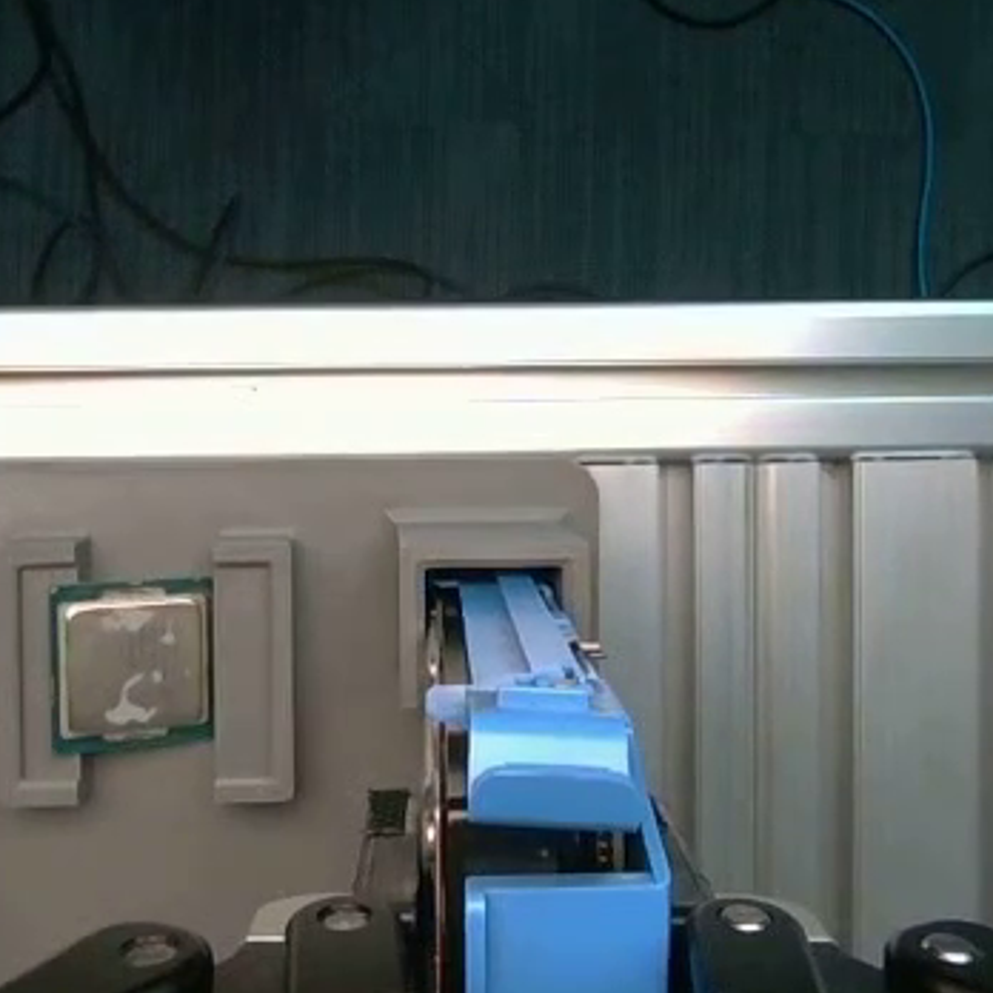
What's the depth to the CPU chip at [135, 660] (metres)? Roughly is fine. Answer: 0.25
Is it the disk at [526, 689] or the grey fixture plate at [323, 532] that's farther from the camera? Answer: grey fixture plate
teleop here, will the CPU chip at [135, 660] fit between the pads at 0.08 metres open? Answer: yes
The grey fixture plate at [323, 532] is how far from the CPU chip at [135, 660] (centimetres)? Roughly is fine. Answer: 5
